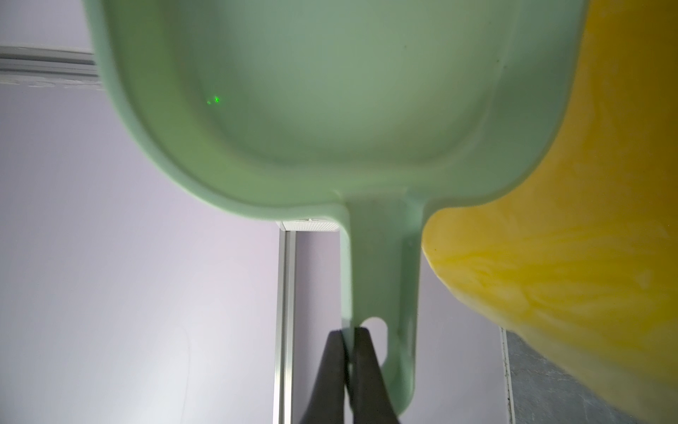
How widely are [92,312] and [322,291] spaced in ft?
1.28

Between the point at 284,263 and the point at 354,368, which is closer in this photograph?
the point at 354,368

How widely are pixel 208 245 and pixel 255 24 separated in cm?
44.5

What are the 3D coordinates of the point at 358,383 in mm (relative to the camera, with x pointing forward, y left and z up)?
(69, -4, -47)

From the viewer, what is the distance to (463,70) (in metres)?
0.10

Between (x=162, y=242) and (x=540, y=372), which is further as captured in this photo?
(x=162, y=242)

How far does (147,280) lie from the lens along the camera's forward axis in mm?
422

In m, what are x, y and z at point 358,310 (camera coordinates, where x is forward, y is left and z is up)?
(0.087, -0.006, -0.035)

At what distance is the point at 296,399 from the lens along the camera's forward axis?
0.42 m

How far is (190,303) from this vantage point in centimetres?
42.5

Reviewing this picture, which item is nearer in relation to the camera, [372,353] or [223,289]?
[372,353]

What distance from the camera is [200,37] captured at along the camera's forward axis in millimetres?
72

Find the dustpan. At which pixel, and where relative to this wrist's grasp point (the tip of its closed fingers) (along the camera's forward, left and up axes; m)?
(330,92), offset (-0.006, 0.004, 0.091)

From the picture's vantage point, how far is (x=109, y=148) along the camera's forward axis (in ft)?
1.46

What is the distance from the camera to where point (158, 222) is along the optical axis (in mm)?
438

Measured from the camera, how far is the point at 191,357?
0.41 metres

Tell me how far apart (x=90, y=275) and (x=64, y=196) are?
0.14 m

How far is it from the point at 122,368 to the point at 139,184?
0.29 meters
